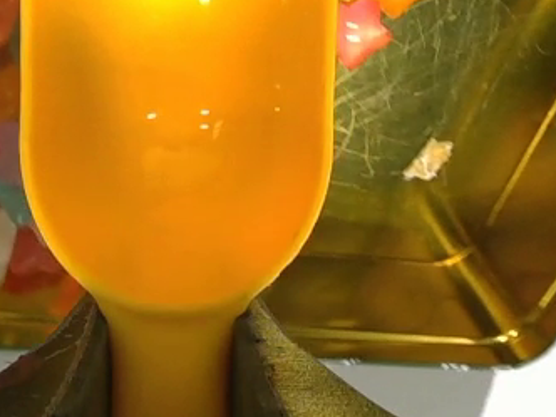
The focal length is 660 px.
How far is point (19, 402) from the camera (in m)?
0.081
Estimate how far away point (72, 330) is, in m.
0.109
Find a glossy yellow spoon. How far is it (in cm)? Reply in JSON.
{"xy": [180, 62], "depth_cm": 10.4}
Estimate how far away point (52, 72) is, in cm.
10.6
